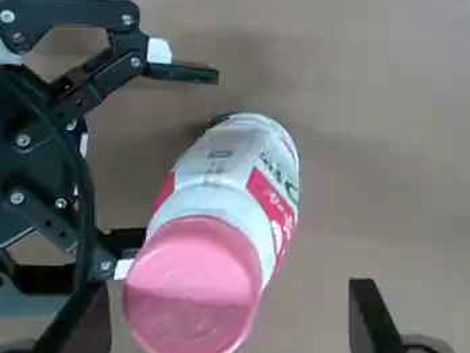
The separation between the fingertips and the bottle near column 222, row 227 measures 19 mm.
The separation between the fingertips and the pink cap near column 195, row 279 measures 16 mm.
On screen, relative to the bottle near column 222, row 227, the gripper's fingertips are lower.
